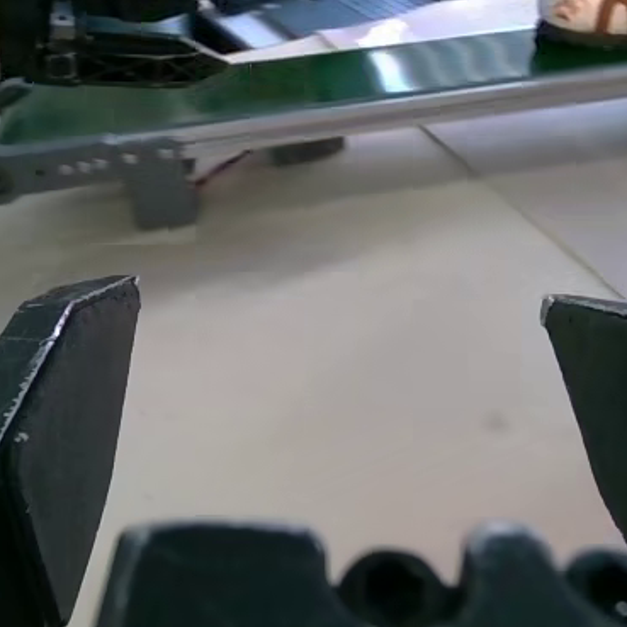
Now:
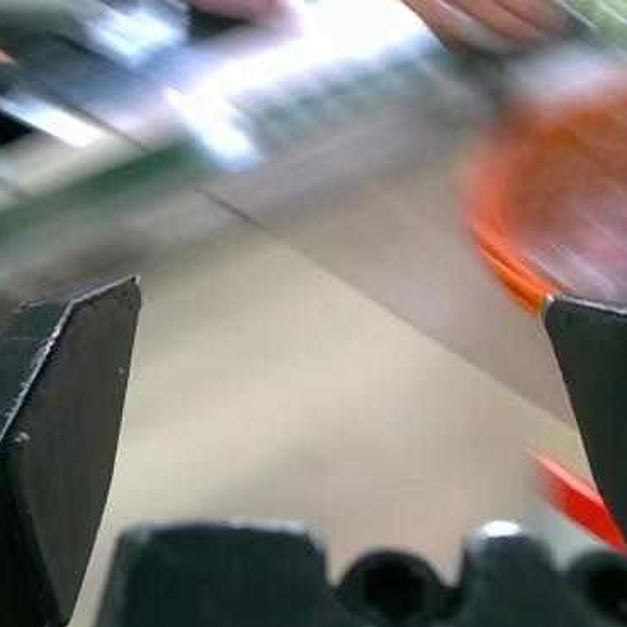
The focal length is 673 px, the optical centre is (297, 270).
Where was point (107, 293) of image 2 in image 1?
on the gripper
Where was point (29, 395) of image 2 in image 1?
on the gripper
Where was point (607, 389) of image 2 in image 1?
on the gripper
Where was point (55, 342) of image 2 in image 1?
on the gripper
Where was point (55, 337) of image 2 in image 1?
on the gripper
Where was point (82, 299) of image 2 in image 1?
on the gripper
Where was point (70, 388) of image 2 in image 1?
on the gripper
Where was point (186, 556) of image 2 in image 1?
on the gripper
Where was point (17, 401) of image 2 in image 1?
on the gripper
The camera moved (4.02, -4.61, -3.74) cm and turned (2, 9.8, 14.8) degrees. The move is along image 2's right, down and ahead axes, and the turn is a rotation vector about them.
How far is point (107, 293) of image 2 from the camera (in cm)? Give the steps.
In image 1: it moves with the camera, so can't triangulate
Depth by eye ≈ 9.0 cm
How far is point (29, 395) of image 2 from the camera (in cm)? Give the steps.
In image 1: it moves with the camera, so can't triangulate
Depth by eye ≈ 6.4 cm
